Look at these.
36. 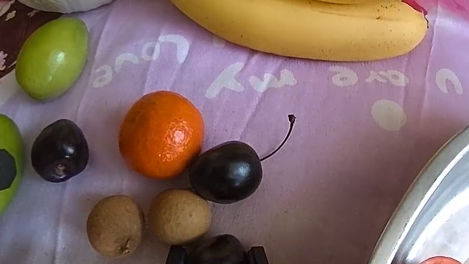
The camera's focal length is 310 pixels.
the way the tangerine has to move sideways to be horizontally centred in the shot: right.
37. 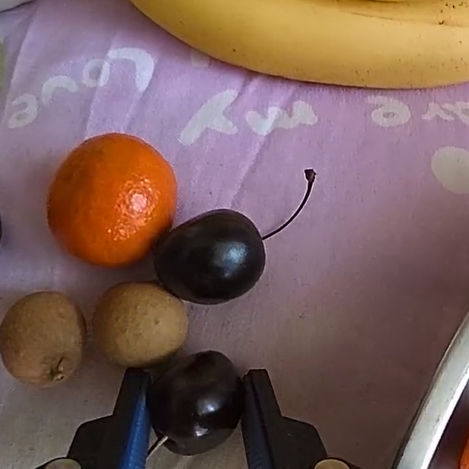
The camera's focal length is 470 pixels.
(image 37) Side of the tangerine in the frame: left.
